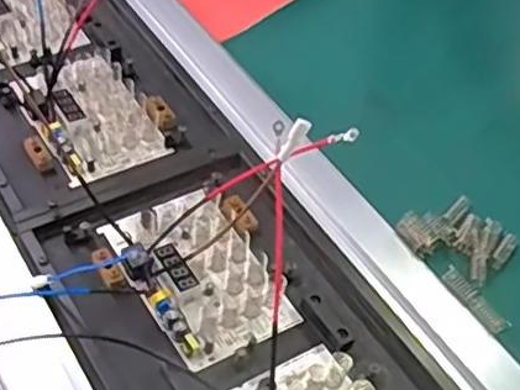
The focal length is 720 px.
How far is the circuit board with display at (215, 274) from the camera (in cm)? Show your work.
Edges: (159, 203), (236, 355)
Actual size ≈ 11.9 cm
Apparent size = √((236 - 159)² + (355 - 203)²) = 170 px
Depth = focal length × actual size / apparent size = 720 × 11.9 / 170 = 50.4 cm
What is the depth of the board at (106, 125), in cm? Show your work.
Edges: (81, 57), (128, 169)
Actual size ≈ 10.1 cm
Apparent size = √((128 - 81)² + (169 - 57)²) = 121 px
Depth = focal length × actual size / apparent size = 720 × 10.1 / 121 = 60.1 cm
